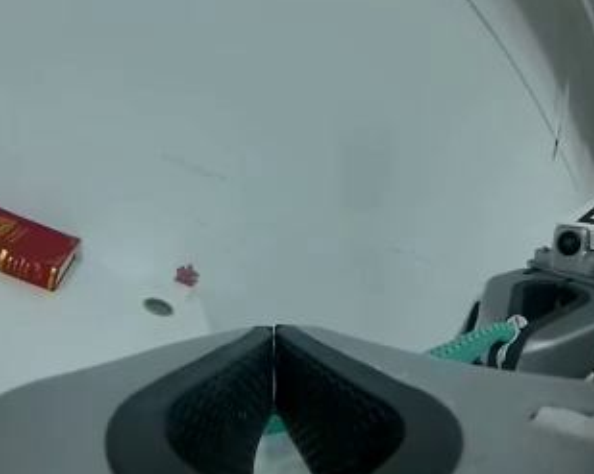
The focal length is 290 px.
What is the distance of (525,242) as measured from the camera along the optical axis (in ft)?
5.625

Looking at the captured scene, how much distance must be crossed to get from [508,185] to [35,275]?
6.309ft

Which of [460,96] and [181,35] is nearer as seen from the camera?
[181,35]

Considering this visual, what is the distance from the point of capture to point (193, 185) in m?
0.656

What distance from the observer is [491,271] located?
1523 mm

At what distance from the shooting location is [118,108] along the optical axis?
0.528 meters

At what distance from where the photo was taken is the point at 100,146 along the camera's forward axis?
1.762ft

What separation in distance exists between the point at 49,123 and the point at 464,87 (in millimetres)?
1419

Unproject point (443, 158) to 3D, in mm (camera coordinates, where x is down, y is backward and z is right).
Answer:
(-292, -1053, 579)

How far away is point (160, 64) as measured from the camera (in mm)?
537

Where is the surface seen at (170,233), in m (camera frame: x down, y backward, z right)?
(-0.003, -0.665, -0.304)

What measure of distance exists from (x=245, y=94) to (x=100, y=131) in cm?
35.2

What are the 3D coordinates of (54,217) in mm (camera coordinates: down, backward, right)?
(-22, -536, -543)

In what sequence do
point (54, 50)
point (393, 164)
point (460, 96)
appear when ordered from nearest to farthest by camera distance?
point (54, 50) < point (393, 164) < point (460, 96)

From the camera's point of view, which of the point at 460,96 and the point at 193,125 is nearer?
the point at 193,125

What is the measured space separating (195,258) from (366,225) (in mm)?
540

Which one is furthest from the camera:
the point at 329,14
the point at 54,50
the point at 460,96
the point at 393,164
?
the point at 460,96

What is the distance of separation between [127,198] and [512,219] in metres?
1.884

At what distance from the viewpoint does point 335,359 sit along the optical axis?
0.087 m

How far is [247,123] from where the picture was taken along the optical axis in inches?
26.42

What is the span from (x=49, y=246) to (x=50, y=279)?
93 mm

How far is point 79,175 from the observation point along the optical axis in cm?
53.4
